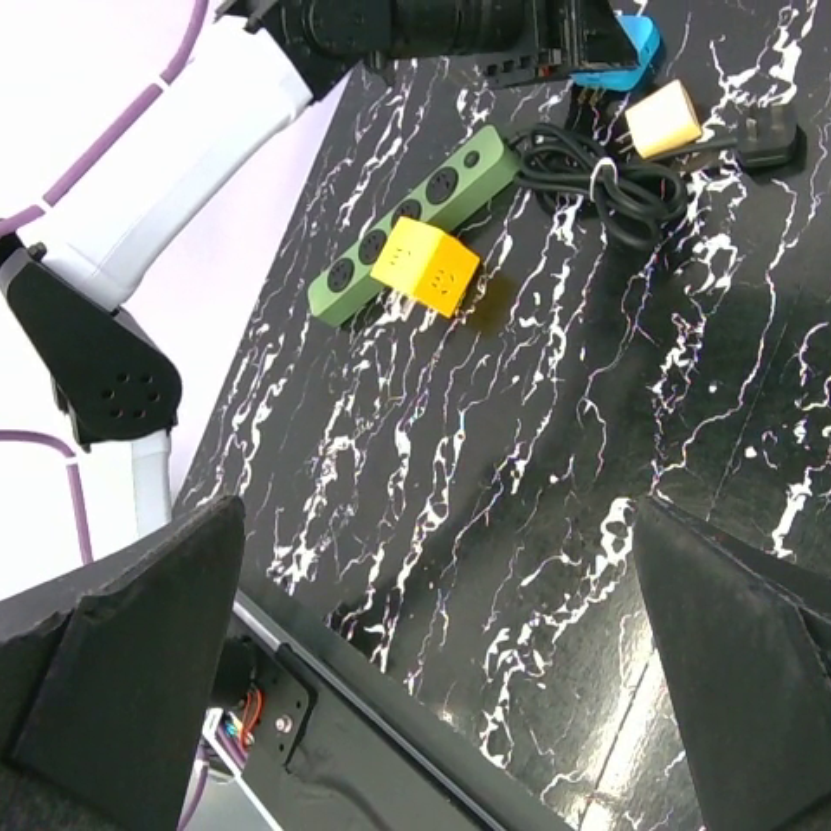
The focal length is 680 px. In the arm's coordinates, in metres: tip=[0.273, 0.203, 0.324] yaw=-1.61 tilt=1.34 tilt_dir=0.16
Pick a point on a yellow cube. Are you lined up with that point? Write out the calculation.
Yellow cube: at (425, 264)
Where the gripper would land, going straight down: (792, 626)
Error right in the picture ≈ -0.208 m
Error up in the picture ≈ 0.294 m
Picture right, in the arm's axes = (cos(yaw), sin(yaw)) = (cos(-1.61), sin(-1.61)) = (-0.039, -0.999)
Picture up, in the arm's axes = (-sin(yaw), cos(yaw)) = (0.999, -0.039)
Move = error right * picture right + error up * picture up = -0.208 * (-0.039, -0.999) + 0.294 * (0.999, -0.039) = (0.302, 0.196) m
New position = tip + move = (0.273, 0.203) + (0.302, 0.196) = (0.575, 0.399) m
Length of the move = sqrt(0.302^2 + 0.196^2) = 0.360 m
Lined up (within 0.02 m)? 0.360 >= 0.02, so no
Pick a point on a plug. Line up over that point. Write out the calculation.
Plug: at (767, 130)
Where the gripper would land, going straight down: (792, 626)
Error right in the picture ≈ 0.050 m (as if seen from straight overhead; perspective puts the point's pixel left of the landing spot)
Error up in the picture ≈ 0.306 m
Picture right, in the arm's axes = (cos(yaw), sin(yaw)) = (cos(-1.61), sin(-1.61)) = (-0.039, -0.999)
Picture up, in the arm's axes = (-sin(yaw), cos(yaw)) = (0.999, -0.039)
Move = error right * picture right + error up * picture up = 0.050 * (-0.039, -0.999) + 0.306 * (0.999, -0.039) = (0.304, -0.062) m
New position = tip + move = (0.273, 0.203) + (0.304, -0.062) = (0.577, 0.141) m
Length of the move = sqrt(0.304^2 + (-0.062)^2) = 0.310 m
Lined up already (within 0.02 m)? 0.310 >= 0.02, so no
